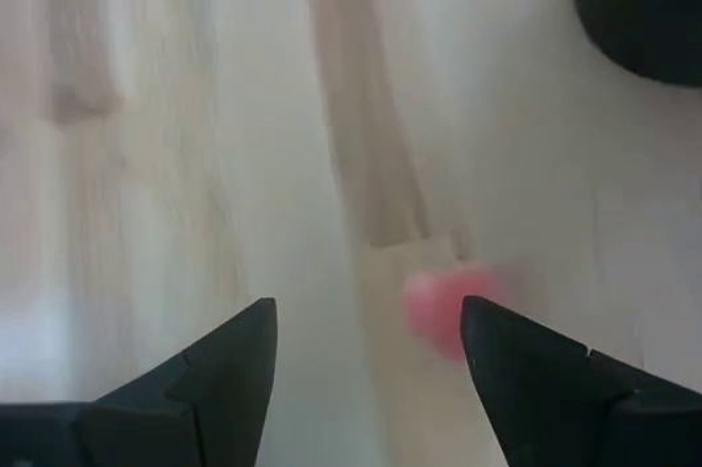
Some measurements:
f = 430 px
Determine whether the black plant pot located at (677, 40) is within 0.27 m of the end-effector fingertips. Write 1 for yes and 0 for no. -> 1
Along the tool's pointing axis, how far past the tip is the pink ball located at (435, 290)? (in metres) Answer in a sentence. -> The approach-axis offset between the TCP and the pink ball located at (435, 290) is 0.040 m.
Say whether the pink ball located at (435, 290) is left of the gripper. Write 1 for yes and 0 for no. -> 0
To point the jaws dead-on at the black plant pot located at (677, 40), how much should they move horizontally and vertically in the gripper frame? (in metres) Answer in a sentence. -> To line the gripper up with the black plant pot located at (677, 40) in its own frame, it should move 0.089 m right and 0.066 m up.
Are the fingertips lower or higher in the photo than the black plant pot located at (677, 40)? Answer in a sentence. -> The fingertips are lower in the photo.
